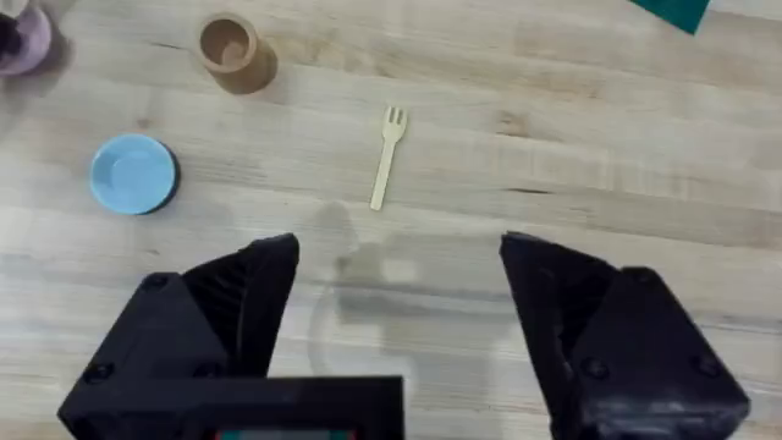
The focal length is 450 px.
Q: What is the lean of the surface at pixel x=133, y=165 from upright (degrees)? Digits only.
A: 90
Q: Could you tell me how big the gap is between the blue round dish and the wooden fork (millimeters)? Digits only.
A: 191
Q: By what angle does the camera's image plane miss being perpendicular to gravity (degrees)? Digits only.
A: 6
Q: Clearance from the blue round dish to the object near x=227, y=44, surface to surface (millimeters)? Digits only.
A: 83
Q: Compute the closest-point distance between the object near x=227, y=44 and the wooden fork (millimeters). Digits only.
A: 118
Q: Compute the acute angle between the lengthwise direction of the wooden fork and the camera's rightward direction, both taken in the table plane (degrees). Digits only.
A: 81
